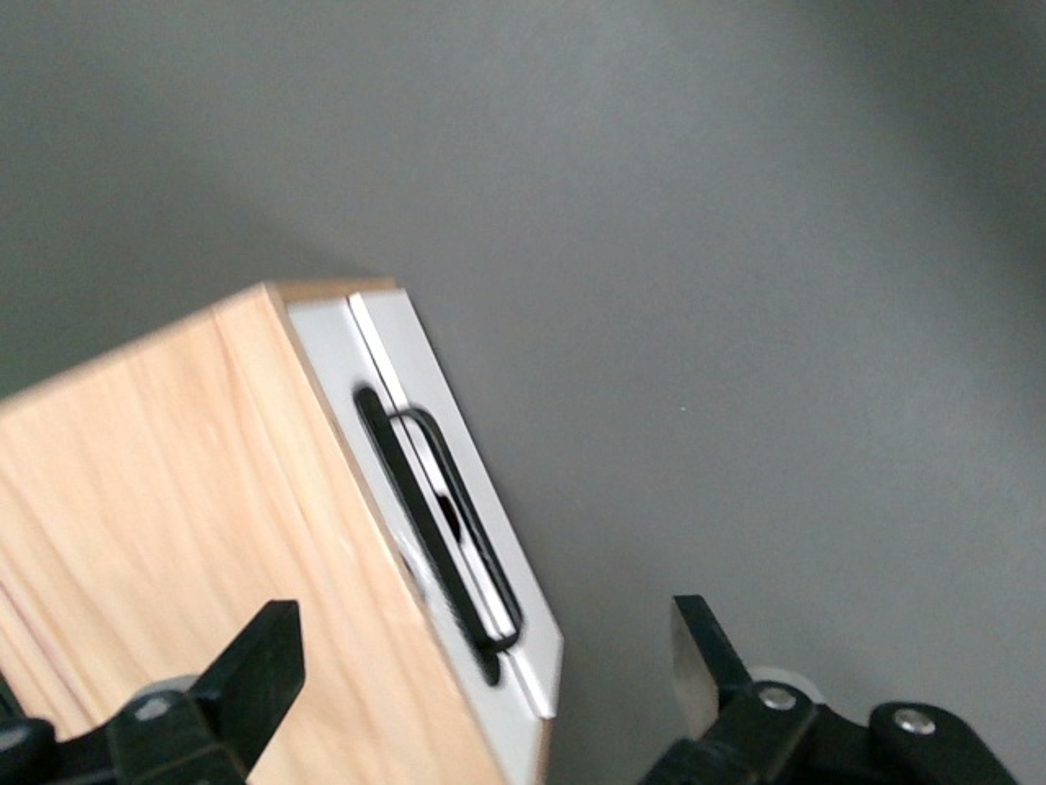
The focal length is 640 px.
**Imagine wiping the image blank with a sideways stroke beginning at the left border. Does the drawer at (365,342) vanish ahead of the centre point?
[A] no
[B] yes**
B

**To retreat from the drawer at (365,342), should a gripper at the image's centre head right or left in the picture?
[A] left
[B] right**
B

